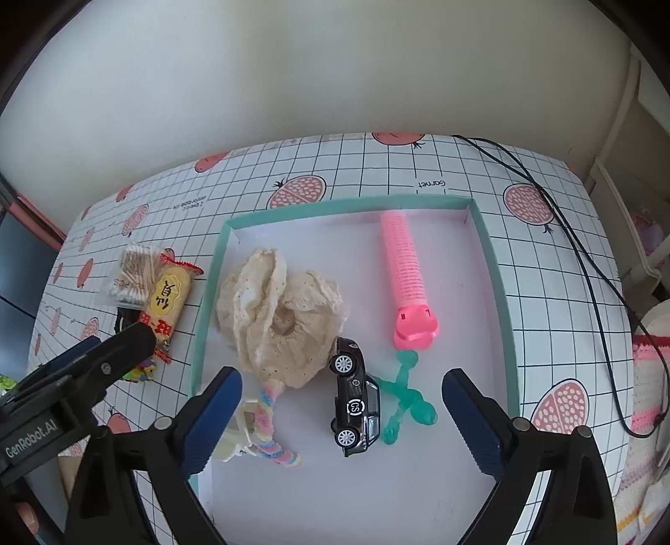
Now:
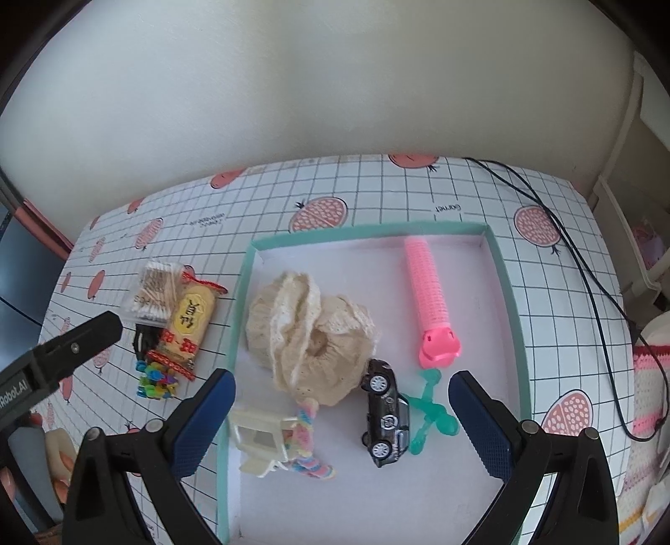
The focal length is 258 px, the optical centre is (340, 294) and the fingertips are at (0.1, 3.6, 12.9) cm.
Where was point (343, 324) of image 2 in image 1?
[309, 300]
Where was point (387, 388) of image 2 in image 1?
[353, 369]
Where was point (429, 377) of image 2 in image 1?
[404, 360]
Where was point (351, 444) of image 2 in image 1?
[317, 429]
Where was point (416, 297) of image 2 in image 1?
[391, 273]
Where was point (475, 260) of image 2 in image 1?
[459, 235]
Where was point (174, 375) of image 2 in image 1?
[151, 357]
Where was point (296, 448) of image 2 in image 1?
[256, 432]
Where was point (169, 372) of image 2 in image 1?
[146, 354]
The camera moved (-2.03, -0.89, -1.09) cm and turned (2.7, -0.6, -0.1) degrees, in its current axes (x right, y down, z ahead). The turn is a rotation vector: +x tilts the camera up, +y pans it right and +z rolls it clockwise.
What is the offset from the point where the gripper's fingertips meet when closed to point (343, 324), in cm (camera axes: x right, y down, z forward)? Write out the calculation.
Same point in image 1: (309, 300)
Lens distortion: small
Corrected for the turn = (309, 300) rotated by (-2.7, 0.6, 0.1) degrees = (312, 312)
Disparity in x = 312 - 343 = -31 px
Pixels from centre = 312 - 340 = -28 px
Depth = (focal length · move right - pixels from centre · move ahead) / disparity = (258 · (-2.03) - (-28) · (-1.09)) / (-31) = (-523.74 - 30.52) / (-31) = -554.26 / (-31) = 17.9 cm
Right of the camera = (x - centre x) · depth / focal length = (343 - 340) · 17.9 / 258 = 0.2 cm
Down from the camera = (y - centre y) · depth / focal length = (324 - 294) · 17.9 / 258 = 2.1 cm
Offset = (right, down, depth) - fingertips = (0.2, 2.1, 17.9) - (0.1, 3.6, 12.9) = (0.1, -1.5, 5.0) cm
Between the fingers? no
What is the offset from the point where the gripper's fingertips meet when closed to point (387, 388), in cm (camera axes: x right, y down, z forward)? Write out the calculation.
Same point in image 1: (353, 369)
Lens distortion: too large to triangulate
Estimated depth ≈ 15.1 cm
Right of the camera ≈ 3.0 cm
Down from the camera ≈ 5.8 cm
Offset = (right, down, depth) - fingertips = (3.0, 5.8, 15.1) - (0.1, 3.6, 12.9) = (2.9, 2.2, 2.2) cm
Between the fingers? no
